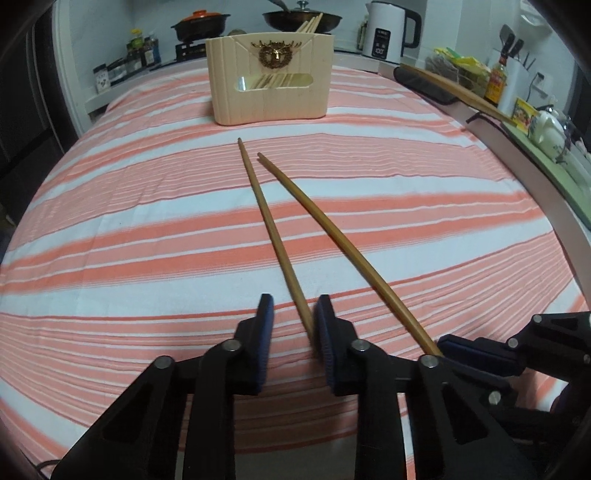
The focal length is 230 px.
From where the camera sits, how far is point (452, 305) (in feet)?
0.416

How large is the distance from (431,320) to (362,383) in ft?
0.285

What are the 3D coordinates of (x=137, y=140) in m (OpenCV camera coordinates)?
(-0.235, -0.156, 0.258)

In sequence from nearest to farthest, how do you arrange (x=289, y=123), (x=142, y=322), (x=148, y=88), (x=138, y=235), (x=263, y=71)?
1. (x=142, y=322)
2. (x=138, y=235)
3. (x=263, y=71)
4. (x=289, y=123)
5. (x=148, y=88)

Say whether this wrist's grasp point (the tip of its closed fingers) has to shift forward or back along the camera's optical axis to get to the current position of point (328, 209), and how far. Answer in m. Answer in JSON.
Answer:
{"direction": "forward", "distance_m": 0.046}

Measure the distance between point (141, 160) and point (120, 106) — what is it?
1.491 feet

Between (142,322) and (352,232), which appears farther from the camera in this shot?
(352,232)

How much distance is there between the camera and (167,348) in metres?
0.108

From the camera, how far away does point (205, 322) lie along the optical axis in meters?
0.120

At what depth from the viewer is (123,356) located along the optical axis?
100 millimetres

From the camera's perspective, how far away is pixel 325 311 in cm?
10.7

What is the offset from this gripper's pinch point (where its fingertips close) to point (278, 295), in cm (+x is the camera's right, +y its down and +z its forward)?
(-0.9, -0.5, 0.2)

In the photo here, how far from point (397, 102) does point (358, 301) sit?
44.3 cm

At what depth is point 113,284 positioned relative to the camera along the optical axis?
12.9 centimetres

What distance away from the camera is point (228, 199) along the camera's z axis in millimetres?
181

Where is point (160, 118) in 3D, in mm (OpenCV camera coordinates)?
(-230, -217, 301)

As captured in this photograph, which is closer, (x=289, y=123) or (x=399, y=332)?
(x=399, y=332)

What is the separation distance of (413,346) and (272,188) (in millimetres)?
160

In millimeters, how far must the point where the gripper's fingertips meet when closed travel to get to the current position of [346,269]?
41

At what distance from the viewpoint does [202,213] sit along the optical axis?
0.172 meters

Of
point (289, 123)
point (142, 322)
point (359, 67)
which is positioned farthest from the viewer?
point (359, 67)

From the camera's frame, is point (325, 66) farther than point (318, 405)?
Yes

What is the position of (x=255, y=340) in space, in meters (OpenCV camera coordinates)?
(-0.015, 0.037, 0.083)

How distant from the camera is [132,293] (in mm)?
127

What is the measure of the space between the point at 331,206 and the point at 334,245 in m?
0.039

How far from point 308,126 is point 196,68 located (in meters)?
0.534

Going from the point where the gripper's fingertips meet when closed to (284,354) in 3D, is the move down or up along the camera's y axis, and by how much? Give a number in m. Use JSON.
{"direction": "down", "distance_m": 0.024}
